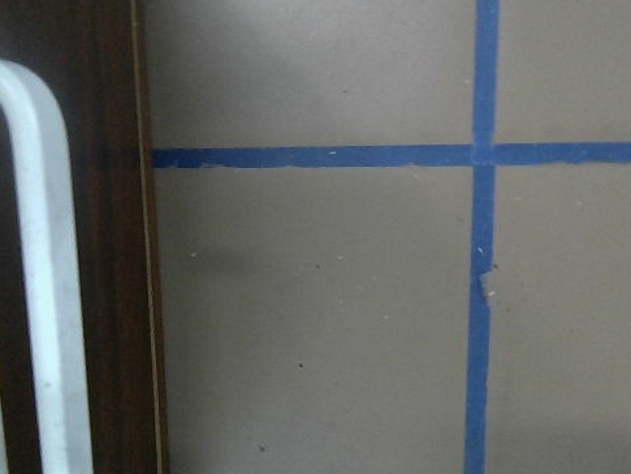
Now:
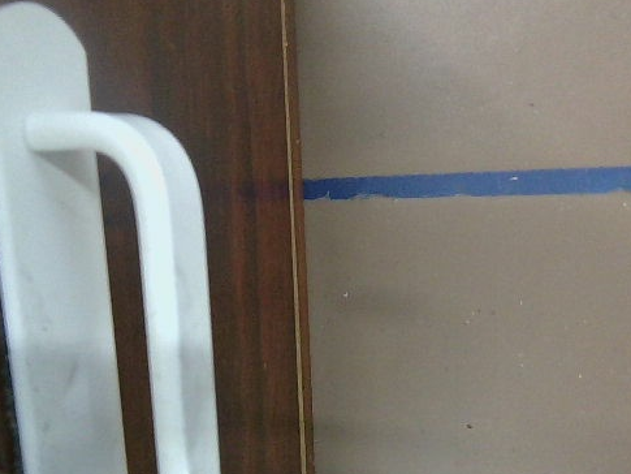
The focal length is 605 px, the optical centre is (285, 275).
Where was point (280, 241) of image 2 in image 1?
[132, 203]
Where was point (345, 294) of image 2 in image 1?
[192, 255]
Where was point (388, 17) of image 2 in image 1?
[227, 9]
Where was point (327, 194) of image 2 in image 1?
[175, 163]
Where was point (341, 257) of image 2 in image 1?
[188, 220]
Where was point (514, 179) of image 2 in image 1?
[332, 153]
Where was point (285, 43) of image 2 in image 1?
[135, 24]
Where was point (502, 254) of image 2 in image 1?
[324, 216]
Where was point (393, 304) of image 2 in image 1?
[235, 261]
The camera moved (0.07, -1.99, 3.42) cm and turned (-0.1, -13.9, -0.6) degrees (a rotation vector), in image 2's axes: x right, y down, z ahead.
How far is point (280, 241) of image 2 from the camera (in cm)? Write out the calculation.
In image 1: (132, 203)
Lens distortion: small
Without the rotation = (132, 203) rotated by (0.1, 13.9, 0.6) degrees = (283, 203)
Shift in y = 203 - 241 = -38 px
Pixels from centre = 203 - 275 = -72 px
Depth = (focal length * move down - pixels from centre * move ahead) / shift = (605 * (-1.99) - (-72) * 3.42) / (-38) = (-1203.95 - (-246.24)) / (-38) = -957.71 / (-38) = 25.2 cm
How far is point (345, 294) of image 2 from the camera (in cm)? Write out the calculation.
In image 1: (192, 255)
Lens distortion: small
Without the rotation = (192, 255) rotated by (0.1, 13.9, 0.6) degrees = (340, 254)
Shift in y = 254 - 294 = -40 px
Pixels from centre = 254 - 275 = -21 px
Depth = (focal length * move down - pixels from centre * move ahead) / shift = (605 * (-1.99) - (-21) * 3.42) / (-40) = (-1203.95 - (-71.82)) / (-40) = -1132.13 / (-40) = 28.3 cm
